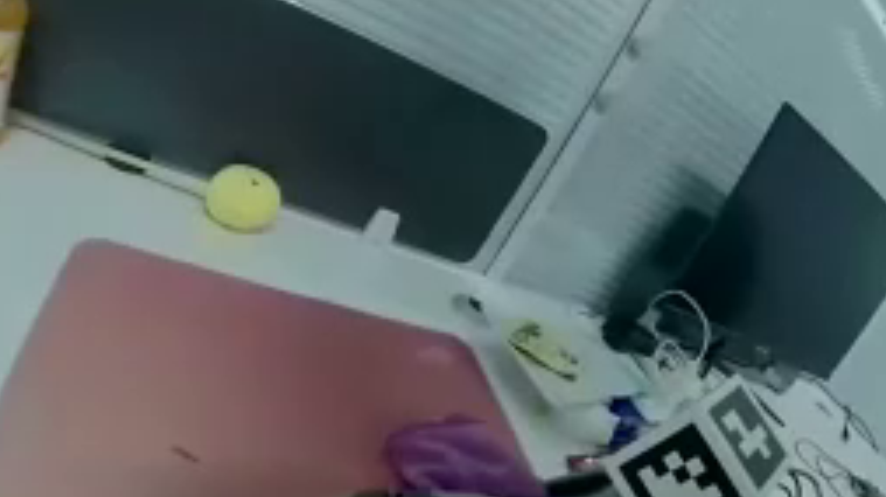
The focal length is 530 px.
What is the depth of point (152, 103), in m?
0.586
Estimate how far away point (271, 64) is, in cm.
59.0
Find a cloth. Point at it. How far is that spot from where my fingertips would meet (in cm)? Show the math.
Where the fingertips would meet: at (428, 482), depth ≈ 11.0 cm
Cloth: at (457, 456), depth ≈ 39.2 cm
Ahead = object depth - fingertip depth = 39.2 - 11.0 = 28.2 cm
Right of the fingertips ≈ 4.2 cm
Down from the fingertips ≈ 11.6 cm
Distance = √(ahead² + right² + down²) = √(28.2² + 4.2² + 11.6²) = 30.8 cm
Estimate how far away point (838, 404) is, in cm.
120.9
